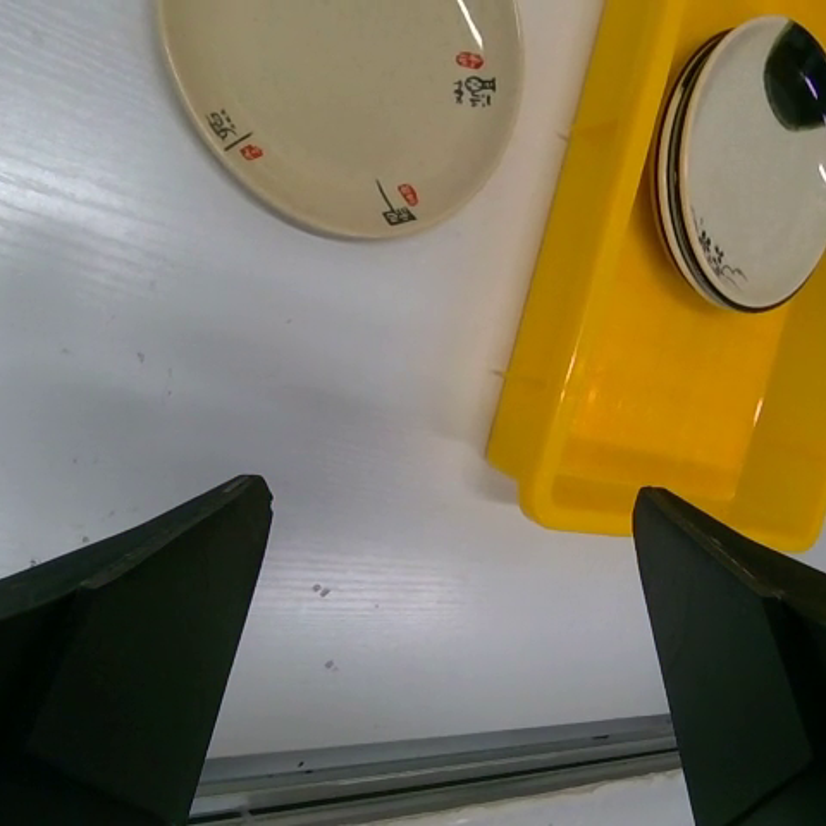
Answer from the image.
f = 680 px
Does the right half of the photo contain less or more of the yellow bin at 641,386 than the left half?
more
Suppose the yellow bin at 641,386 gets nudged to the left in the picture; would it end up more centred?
yes
